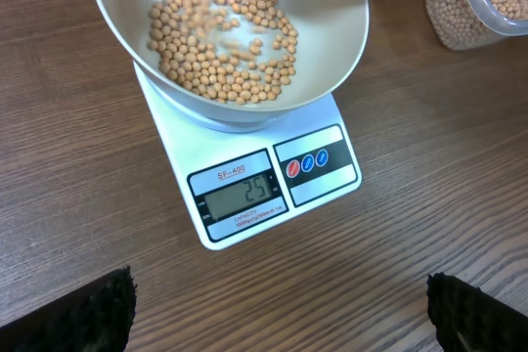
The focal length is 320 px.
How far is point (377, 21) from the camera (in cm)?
35.1
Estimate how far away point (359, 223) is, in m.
0.298
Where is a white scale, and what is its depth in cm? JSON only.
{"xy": [259, 175], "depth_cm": 25.7}
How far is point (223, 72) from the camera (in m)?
0.233
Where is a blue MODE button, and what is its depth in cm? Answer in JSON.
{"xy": [322, 155], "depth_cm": 27.7}
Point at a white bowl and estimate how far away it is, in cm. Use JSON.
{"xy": [330, 21], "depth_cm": 24.2}
